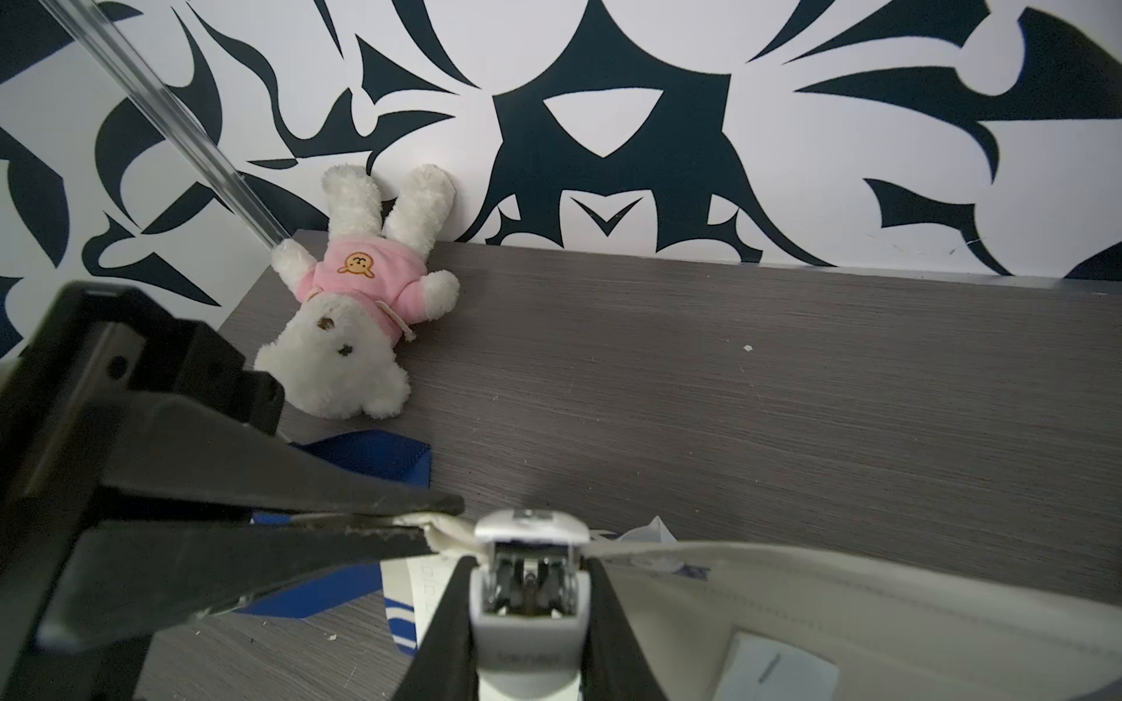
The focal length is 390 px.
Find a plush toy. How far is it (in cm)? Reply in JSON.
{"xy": [368, 293], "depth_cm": 43.3}
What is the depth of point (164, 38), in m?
0.47
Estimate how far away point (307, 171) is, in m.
0.57
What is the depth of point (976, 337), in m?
0.35
